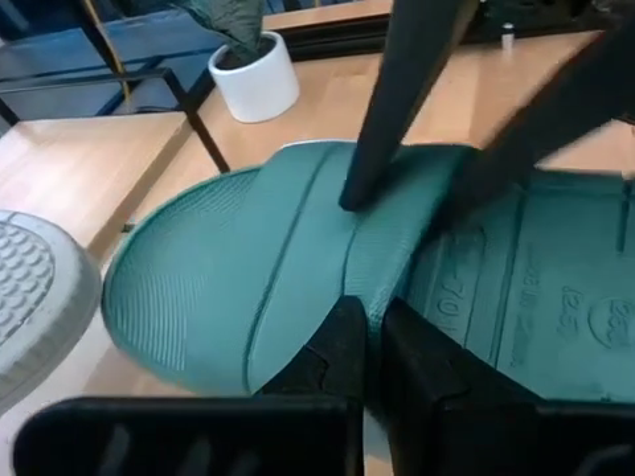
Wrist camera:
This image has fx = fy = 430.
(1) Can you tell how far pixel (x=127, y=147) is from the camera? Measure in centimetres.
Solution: roughly 32.1 cm
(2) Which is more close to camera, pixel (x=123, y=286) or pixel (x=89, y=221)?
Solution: pixel (x=123, y=286)
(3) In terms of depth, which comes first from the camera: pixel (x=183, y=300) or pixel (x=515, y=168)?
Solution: pixel (x=515, y=168)
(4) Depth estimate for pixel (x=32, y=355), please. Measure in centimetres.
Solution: roughly 14.2 cm
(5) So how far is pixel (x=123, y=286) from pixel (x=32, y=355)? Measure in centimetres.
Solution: roughly 3.5 cm
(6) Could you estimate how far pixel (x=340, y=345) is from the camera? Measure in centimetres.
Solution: roughly 7.6 cm
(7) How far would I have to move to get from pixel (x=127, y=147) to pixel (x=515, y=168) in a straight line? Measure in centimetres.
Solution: roughly 29.3 cm
